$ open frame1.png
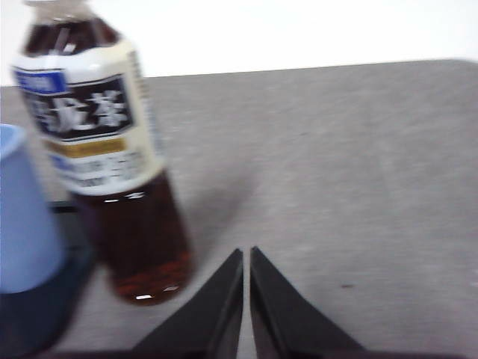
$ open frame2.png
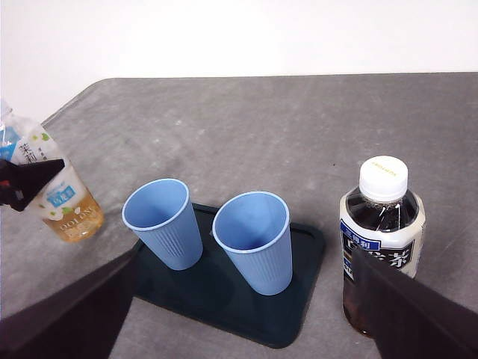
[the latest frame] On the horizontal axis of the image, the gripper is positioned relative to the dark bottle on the left.
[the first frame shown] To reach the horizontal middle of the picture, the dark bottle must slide right.
